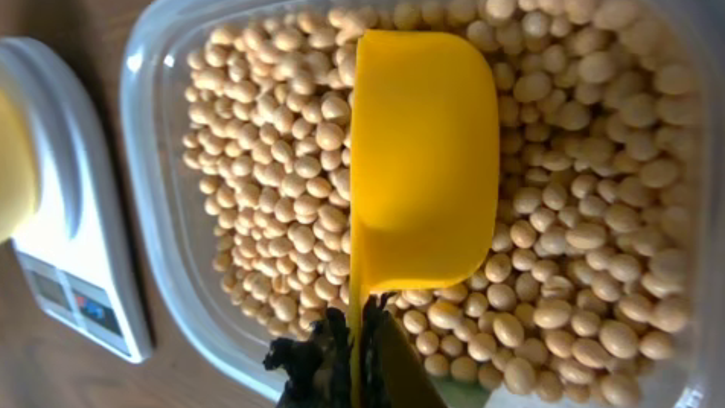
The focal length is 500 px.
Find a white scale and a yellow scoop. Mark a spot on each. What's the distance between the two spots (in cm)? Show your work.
White scale: pixel (69, 241), depth ≈ 32.0 cm
Yellow scoop: pixel (425, 107), depth ≈ 10.0 cm
Offset across the image ≈ 20.1 cm
Depth offset = 32.0 - 10.0 = 22.0 cm
Distance = √(offset across the image² + depth offset²) = √(20.1² + 22.0²) = 29.8 cm
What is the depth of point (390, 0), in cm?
11.4
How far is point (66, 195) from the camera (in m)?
0.29
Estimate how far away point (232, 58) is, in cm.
14.4
